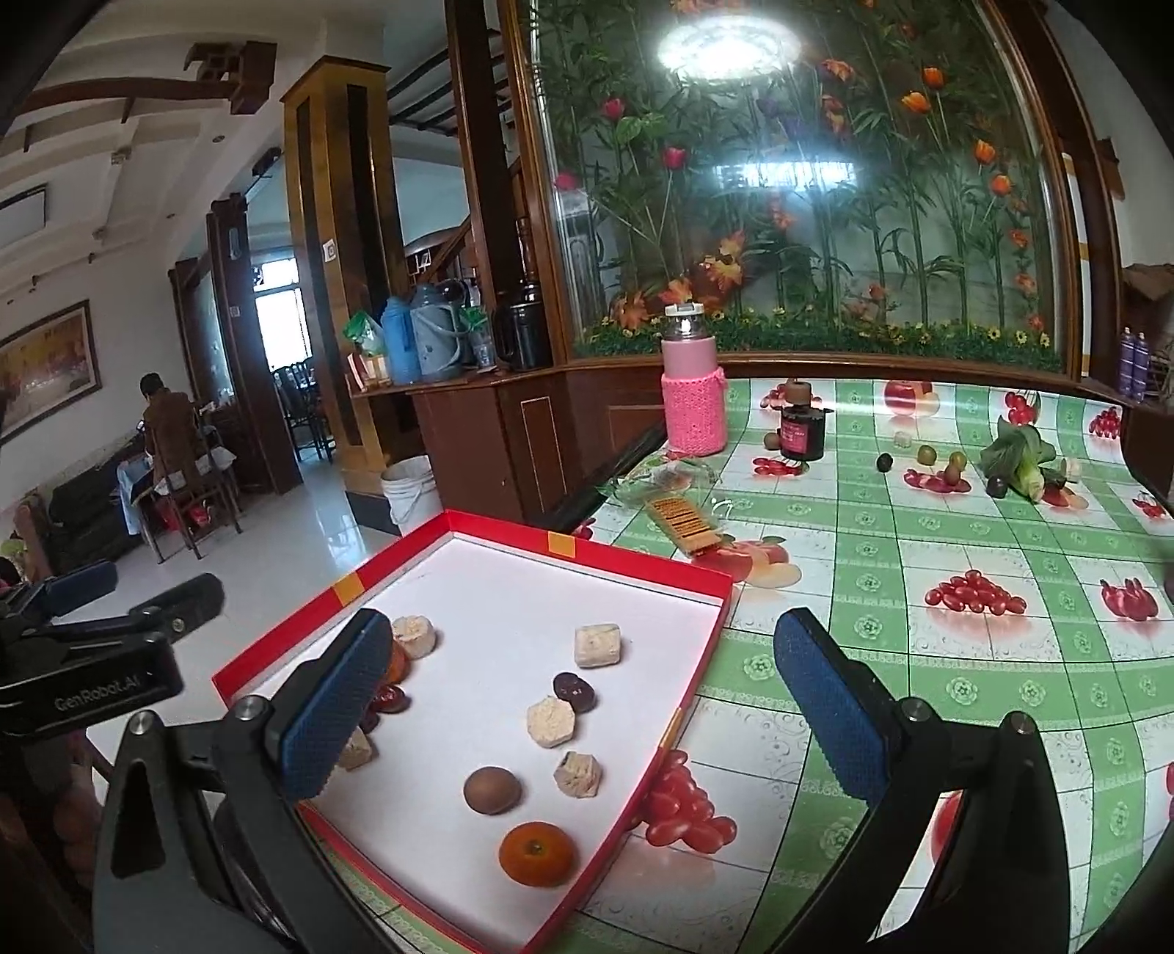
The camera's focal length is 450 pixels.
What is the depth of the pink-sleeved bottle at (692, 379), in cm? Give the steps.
Actual span ~ 7.7 cm
Endpoints: (661, 380), (725, 378)
Span in pixels = sqrt((725 - 661)**2 + (380 - 378)**2) = 64 px
Depth = focal length * actual span / span in pixels = 450 * 7.7 / 64 = 54.1 cm
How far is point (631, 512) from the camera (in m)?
0.448
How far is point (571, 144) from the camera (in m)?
1.221
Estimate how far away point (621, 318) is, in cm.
142.4
